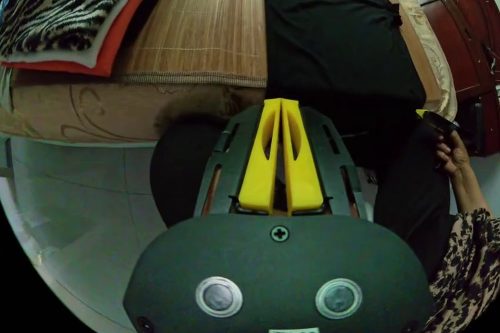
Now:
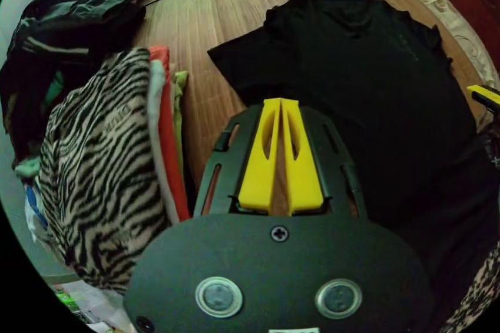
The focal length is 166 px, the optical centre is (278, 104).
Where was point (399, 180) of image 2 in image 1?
[345, 65]
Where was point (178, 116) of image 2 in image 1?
out of view
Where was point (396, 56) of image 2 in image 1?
[363, 6]
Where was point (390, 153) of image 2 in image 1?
[339, 41]
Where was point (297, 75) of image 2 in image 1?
out of view
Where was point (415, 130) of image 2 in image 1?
[365, 47]
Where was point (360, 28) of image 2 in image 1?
out of view
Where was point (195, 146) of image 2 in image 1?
out of view
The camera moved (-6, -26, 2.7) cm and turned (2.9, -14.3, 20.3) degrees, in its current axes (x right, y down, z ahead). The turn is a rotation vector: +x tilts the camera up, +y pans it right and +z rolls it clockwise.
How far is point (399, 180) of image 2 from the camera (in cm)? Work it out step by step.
Same point in image 1: (345, 65)
Lens distortion: too large to triangulate
Estimated depth ≈ 24.6 cm
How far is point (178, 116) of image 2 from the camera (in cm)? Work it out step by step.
Same point in image 1: out of view, so can't triangulate
Estimated depth ≈ 24.7 cm
